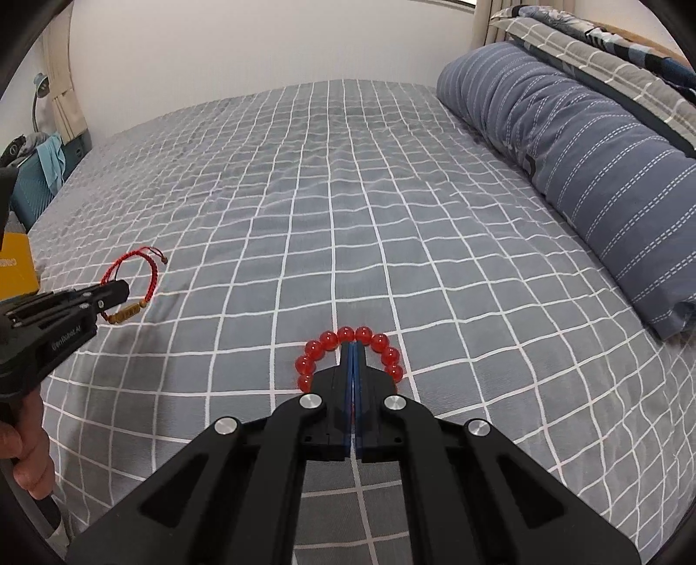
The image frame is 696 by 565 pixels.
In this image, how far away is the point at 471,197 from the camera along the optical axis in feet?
1.170

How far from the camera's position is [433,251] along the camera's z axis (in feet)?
0.888

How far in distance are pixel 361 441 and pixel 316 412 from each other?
0.64 inches

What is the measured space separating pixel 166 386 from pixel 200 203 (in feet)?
0.956

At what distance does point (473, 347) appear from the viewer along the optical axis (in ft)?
0.626

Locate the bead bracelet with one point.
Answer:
(348,337)

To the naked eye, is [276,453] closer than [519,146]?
Yes

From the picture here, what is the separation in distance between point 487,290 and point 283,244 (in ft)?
0.699

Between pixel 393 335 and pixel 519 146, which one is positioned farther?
pixel 519 146

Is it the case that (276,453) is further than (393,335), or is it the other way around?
(393,335)

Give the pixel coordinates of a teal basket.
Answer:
(34,183)

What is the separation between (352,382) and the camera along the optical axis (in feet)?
0.311

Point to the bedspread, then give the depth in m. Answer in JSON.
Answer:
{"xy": [348, 195], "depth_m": 0.350}

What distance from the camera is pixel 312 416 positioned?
0.236 ft

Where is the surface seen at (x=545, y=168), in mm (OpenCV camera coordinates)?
(318, -192, 334)

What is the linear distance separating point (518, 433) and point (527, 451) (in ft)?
0.055

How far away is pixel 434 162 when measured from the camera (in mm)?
436

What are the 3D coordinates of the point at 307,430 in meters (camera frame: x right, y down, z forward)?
(-0.014, 0.043, 0.069)

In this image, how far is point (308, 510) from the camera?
11.6cm

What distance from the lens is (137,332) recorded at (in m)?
0.194
